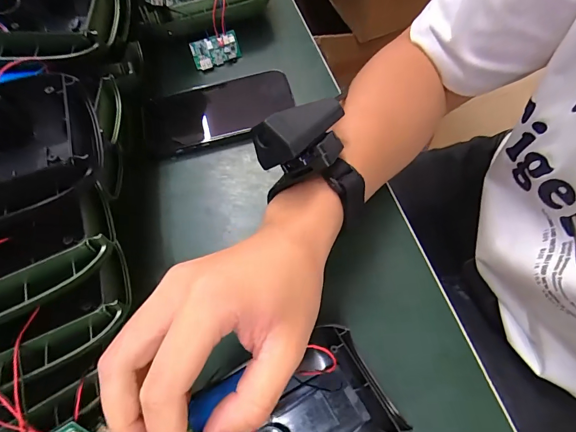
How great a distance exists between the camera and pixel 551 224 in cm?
30.9

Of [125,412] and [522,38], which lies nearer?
[125,412]

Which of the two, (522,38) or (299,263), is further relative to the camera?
(522,38)

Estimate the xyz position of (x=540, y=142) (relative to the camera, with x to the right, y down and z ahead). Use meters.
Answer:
(0.197, -0.058, 0.291)

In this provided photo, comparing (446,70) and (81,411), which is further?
(446,70)

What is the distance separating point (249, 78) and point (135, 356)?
0.330 m

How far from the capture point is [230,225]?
0.324 metres

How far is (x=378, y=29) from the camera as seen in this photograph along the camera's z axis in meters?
0.686

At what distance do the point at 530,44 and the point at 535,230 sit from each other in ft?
0.494

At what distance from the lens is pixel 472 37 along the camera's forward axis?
0.284 meters

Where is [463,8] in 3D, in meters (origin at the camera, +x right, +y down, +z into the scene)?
(0.136, -0.163, 0.287)

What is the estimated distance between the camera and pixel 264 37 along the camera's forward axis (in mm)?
442

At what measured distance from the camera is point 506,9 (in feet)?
0.862

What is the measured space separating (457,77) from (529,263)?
0.170 meters

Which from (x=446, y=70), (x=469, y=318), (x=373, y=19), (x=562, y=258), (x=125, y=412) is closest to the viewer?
(x=125, y=412)

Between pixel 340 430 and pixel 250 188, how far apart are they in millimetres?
209

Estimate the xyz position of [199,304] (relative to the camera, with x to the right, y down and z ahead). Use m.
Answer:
(-0.040, 0.040, 0.157)

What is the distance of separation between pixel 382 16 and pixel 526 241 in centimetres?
52.1

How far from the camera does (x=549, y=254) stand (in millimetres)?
296

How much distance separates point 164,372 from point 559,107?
1.039 feet

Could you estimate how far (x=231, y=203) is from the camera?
0.333 metres

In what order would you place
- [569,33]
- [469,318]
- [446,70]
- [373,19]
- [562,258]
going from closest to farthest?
[569,33] → [562,258] → [446,70] → [469,318] → [373,19]

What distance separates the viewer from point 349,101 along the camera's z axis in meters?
0.301
